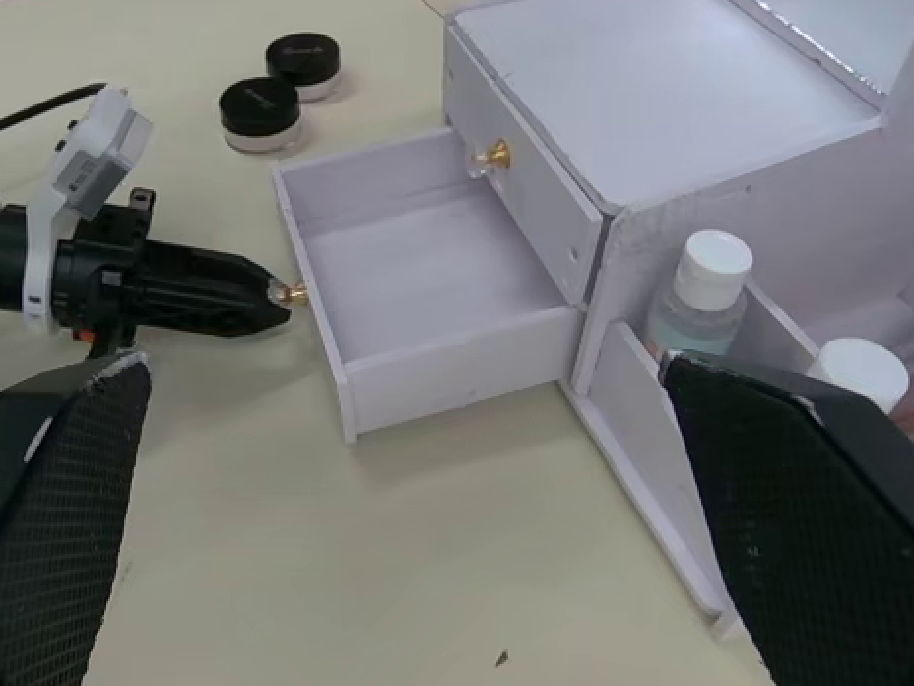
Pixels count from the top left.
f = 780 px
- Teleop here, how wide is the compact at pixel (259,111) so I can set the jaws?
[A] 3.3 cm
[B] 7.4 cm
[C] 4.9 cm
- [C]
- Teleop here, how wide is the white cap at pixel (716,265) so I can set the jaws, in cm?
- 2.1 cm
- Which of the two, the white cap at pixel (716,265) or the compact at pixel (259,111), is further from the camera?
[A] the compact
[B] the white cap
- [A]
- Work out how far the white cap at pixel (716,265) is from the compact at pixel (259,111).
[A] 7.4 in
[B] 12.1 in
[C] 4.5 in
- [B]
